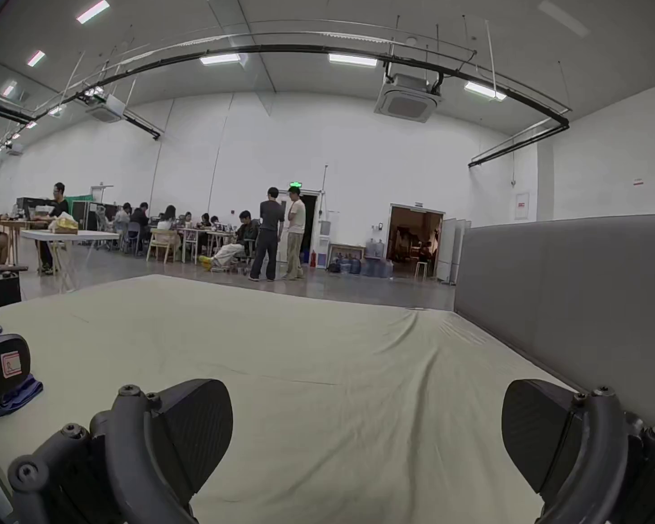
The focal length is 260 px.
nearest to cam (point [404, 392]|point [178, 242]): point [404, 392]
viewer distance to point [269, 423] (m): 0.41
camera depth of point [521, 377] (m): 0.55
